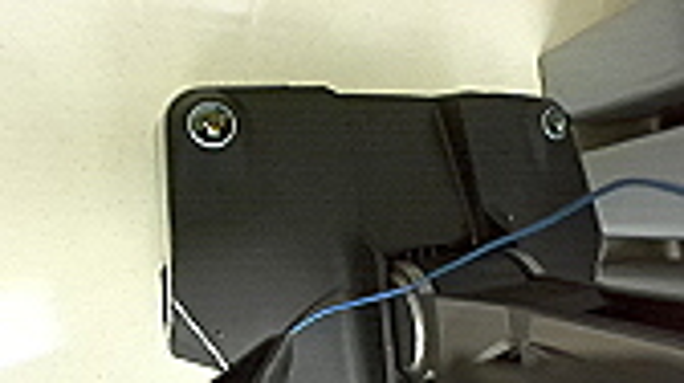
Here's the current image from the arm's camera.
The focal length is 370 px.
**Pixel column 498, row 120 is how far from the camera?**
57.8 cm

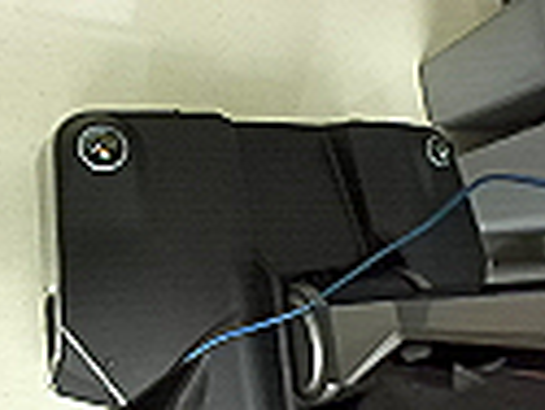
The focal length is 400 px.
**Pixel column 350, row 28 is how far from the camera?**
106.5 cm

